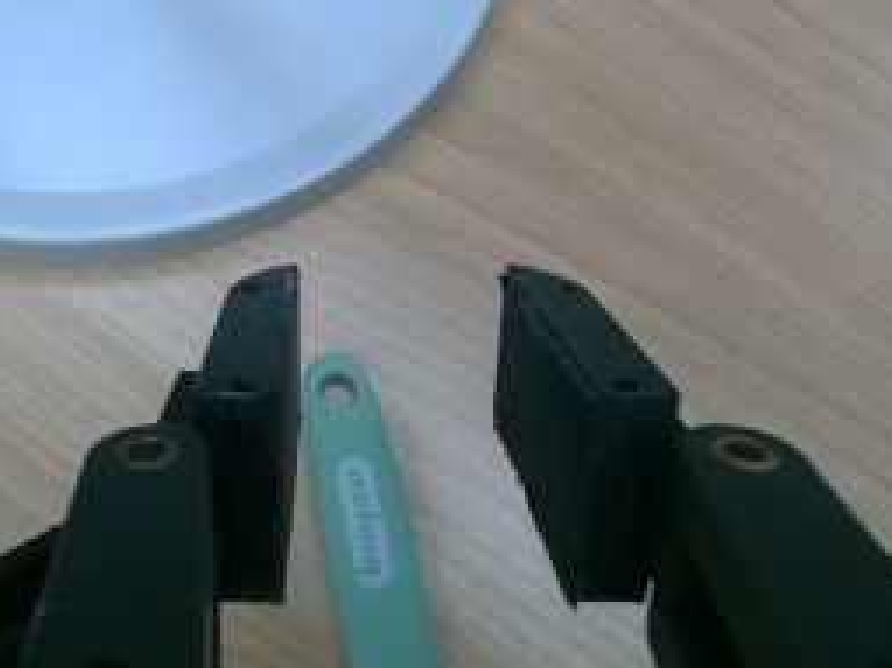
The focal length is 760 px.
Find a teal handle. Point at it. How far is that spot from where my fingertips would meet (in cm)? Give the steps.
Where the fingertips would meet: at (398, 323), depth ~ 11.2 cm
Teal handle: at (372, 564), depth ~ 14.4 cm
Forward = object depth - fingertip depth = 14.4 - 11.2 = 3.2 cm
Right of the fingertips ~ -0.2 cm
Down from the fingertips ~ 4.8 cm
Total distance = sqrt(forward**2 + right**2 + down**2) = sqrt(3.2**2 + (-0.2)**2 + 4.8**2) = 5.8 cm
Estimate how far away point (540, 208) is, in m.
0.180
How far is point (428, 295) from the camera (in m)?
0.172
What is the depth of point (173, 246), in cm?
16.8
